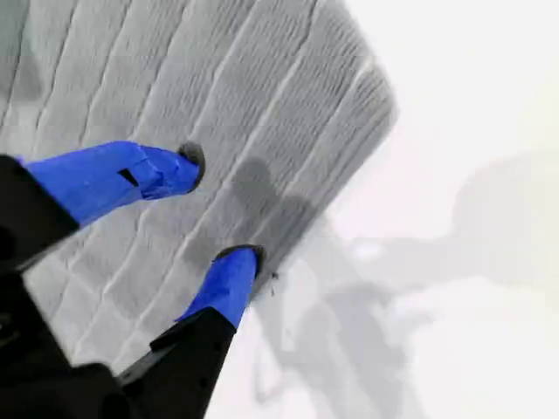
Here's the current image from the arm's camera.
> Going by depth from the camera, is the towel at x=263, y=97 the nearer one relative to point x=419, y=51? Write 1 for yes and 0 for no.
0
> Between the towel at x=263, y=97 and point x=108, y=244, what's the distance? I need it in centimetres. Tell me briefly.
Roughly 12.1 cm.
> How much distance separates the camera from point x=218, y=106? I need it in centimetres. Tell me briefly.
About 16.2 cm.
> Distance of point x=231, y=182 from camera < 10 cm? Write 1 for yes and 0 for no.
0
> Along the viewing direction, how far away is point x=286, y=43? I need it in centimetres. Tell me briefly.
14.6 cm, roughly.
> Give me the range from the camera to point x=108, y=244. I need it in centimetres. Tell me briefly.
Looks like 21.2 cm.
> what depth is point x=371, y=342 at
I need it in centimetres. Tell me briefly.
Close to 16.1 cm.
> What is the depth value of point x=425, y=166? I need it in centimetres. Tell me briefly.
Close to 14.0 cm.
